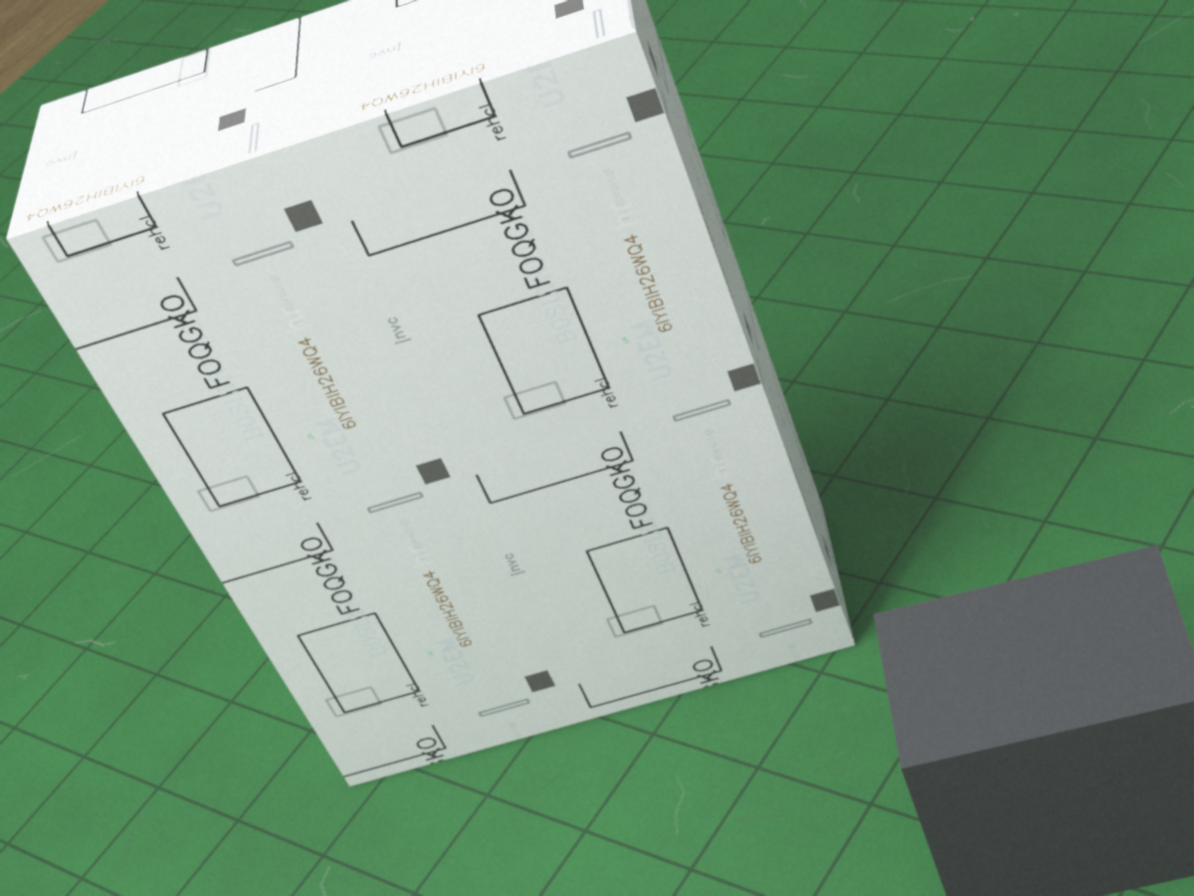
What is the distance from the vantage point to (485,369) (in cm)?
52.1

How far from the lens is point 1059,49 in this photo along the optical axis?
780 millimetres

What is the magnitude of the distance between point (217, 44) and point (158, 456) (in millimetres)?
526

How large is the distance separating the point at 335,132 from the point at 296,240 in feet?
0.102

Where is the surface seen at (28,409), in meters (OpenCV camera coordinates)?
(-0.225, -0.015, 0.825)

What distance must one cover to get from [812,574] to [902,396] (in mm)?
111

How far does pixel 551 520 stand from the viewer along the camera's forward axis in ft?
1.818

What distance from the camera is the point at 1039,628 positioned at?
0.493 meters

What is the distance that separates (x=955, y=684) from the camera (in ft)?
1.603

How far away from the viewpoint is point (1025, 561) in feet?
1.957

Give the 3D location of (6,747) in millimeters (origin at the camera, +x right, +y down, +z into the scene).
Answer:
(-192, 97, 679)

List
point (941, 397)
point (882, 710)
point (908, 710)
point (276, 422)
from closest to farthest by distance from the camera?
point (908, 710) < point (276, 422) < point (882, 710) < point (941, 397)

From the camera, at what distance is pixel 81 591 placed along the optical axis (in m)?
0.727

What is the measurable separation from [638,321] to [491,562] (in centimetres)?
8.8

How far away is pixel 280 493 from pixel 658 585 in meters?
0.107

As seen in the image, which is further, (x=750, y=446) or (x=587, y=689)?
(x=587, y=689)

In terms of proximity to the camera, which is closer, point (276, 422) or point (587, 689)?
point (276, 422)

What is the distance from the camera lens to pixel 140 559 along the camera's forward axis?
730 mm

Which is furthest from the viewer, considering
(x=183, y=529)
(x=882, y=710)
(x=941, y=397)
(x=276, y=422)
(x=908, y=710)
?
(x=183, y=529)

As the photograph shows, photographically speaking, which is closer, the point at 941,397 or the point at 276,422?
the point at 276,422

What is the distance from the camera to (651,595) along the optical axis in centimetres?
57.5

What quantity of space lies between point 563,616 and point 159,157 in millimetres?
172

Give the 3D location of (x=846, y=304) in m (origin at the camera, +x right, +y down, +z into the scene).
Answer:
(0.085, -0.049, 0.709)
